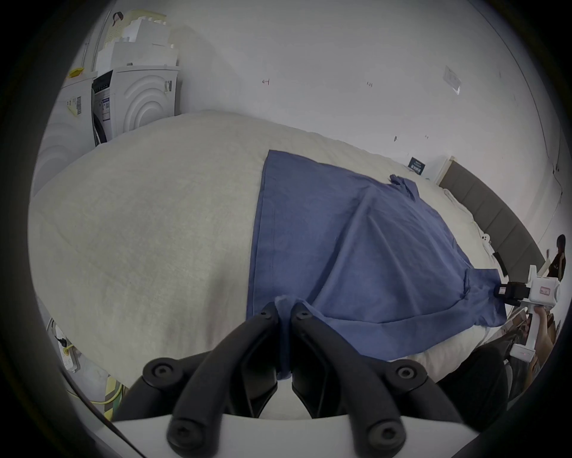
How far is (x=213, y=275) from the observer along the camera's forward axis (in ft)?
0.52

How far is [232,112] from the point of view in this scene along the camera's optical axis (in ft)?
2.93

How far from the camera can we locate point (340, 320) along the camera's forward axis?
14.6 cm

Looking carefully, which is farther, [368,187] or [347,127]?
[347,127]

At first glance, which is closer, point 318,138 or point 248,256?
point 248,256

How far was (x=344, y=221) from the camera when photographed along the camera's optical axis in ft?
0.90

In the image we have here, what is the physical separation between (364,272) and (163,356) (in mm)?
241

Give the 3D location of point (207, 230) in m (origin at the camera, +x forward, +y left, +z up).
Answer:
(0.197, 0.098, -0.001)

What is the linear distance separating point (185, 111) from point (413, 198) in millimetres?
1488

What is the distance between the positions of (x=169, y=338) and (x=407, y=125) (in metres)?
1.54

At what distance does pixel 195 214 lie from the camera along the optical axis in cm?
20.9

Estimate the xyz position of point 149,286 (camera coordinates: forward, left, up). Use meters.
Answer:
(0.126, 0.137, -0.057)

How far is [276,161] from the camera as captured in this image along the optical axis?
379 mm

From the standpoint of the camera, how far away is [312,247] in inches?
8.58

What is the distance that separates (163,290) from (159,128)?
0.66 metres

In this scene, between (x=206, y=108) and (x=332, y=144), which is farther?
(x=206, y=108)

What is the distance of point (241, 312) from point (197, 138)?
19.47 inches

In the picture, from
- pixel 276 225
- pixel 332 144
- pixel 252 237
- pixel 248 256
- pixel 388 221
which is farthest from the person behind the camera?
pixel 332 144

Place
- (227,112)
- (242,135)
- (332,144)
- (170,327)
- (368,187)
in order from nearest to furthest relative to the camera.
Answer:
(170,327) < (368,187) < (242,135) < (332,144) < (227,112)

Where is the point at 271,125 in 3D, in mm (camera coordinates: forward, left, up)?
(778, 76, 543)

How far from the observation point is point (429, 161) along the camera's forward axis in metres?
1.03

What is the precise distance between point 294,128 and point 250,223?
0.86 meters

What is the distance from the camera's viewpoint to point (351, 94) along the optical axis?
2.680 ft
